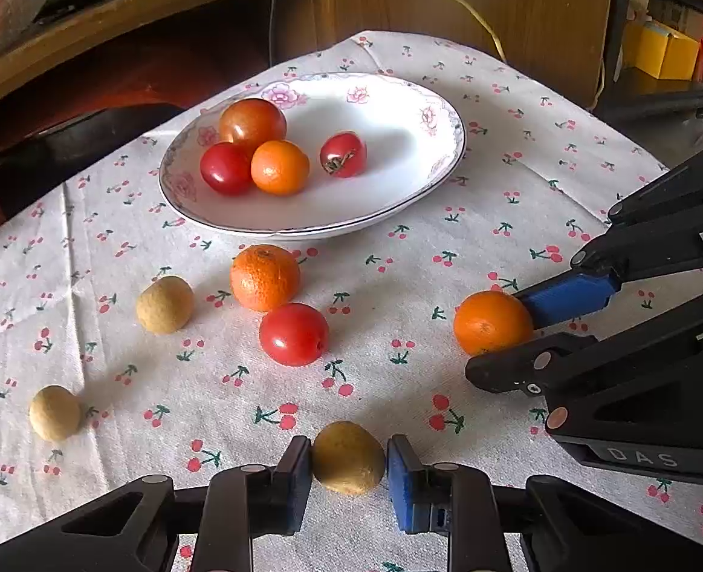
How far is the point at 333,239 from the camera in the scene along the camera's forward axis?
0.24 metres

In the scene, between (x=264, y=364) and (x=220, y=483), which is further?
(x=264, y=364)

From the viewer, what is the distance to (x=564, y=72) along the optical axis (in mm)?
530

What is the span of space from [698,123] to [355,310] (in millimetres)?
1089

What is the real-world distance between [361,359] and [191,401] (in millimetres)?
78

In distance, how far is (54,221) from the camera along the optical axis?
0.29 meters

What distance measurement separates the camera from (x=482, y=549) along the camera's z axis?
0.07 meters

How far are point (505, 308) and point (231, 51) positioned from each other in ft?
1.63

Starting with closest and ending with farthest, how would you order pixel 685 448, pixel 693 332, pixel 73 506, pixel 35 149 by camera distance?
pixel 685 448
pixel 693 332
pixel 73 506
pixel 35 149

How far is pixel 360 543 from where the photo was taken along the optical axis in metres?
0.14

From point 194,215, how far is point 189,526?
0.545 ft

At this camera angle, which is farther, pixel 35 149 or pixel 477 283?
pixel 35 149

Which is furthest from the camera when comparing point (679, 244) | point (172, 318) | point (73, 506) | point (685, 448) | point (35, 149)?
point (35, 149)

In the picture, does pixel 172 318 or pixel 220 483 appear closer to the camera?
pixel 220 483

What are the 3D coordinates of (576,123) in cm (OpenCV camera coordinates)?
(17.8, -13.5, 31.4)

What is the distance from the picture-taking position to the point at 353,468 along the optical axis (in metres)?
0.14

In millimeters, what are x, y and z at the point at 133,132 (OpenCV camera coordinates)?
(-215, -159, 396)

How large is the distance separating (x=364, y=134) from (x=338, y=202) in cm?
7.6

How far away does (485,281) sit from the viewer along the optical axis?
21.7 centimetres

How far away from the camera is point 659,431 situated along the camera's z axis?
0.253 ft

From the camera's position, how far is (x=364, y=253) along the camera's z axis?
0.24 meters

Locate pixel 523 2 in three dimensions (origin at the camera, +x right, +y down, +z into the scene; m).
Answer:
(0.201, -0.346, 0.434)

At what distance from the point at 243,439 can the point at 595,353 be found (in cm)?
13.5
